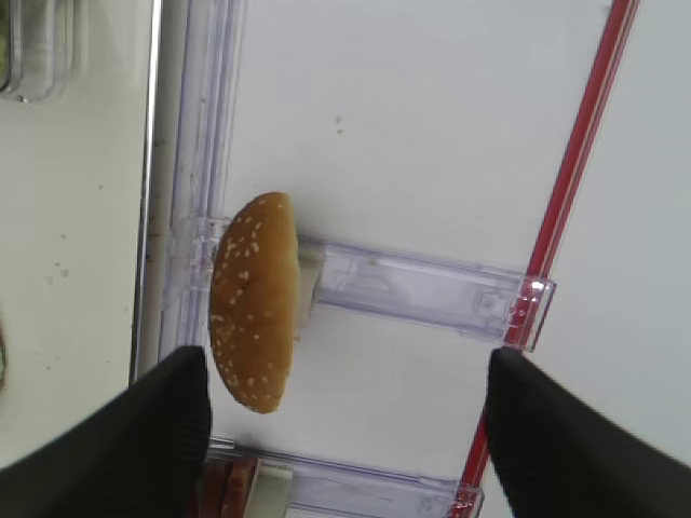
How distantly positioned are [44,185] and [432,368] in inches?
8.31

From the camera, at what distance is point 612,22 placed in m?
0.224

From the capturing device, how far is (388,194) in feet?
0.818

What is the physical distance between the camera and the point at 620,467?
7.3 cm

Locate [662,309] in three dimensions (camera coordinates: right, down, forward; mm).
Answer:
(155, 33, 263)

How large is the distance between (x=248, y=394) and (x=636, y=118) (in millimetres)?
203

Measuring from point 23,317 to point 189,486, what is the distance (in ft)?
0.696

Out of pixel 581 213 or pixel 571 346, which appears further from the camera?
pixel 571 346

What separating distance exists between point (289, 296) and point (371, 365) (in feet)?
0.375

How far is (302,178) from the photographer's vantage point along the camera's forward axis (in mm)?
248

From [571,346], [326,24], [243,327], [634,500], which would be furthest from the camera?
[571,346]

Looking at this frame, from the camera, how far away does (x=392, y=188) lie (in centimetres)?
24.8

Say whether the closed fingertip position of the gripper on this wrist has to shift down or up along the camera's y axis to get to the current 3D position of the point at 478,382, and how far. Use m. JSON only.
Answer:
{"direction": "down", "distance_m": 0.041}

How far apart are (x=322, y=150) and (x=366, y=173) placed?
0.91 inches

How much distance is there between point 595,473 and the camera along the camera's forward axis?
7.2 centimetres

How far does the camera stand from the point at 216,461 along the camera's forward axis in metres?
0.282

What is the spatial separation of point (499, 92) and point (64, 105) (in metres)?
0.195

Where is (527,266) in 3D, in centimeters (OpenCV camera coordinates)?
(8.7, 1.1, 25.8)

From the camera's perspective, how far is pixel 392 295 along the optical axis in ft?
0.869

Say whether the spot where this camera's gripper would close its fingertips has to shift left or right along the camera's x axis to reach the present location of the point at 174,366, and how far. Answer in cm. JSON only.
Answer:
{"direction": "left", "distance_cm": 3.5}

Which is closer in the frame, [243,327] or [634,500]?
[634,500]

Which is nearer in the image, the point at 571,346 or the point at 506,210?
the point at 506,210

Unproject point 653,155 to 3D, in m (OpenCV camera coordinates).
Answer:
(0.138, -0.039, 0.240)

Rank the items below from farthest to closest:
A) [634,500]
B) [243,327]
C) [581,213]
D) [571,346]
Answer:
[571,346] → [581,213] → [243,327] → [634,500]

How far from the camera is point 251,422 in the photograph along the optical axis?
0.291 m

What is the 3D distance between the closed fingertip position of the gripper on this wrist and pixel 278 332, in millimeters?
65

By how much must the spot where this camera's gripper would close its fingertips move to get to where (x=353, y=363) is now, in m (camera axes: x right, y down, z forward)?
(0.003, 0.031, 0.158)
